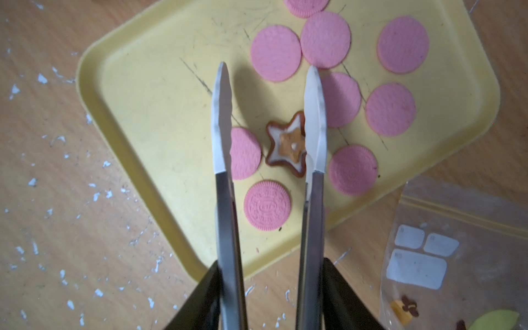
1. In 3D, how far are the fingertips from the yellow tray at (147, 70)? Answer in a sentence.
I estimate 175 millimeters.
2. how far forward must the claw go to be level with the pink cookie at (404, 39)
Tell me briefly.
The pink cookie at (404, 39): 126 millimeters.
3. what in-plane offset gets the end effector aligned with the pink cookie at (404, 39) in the wrist cam view
Answer in a sentence.
Move 117 millimeters right and 106 millimeters up to align with the pink cookie at (404, 39).
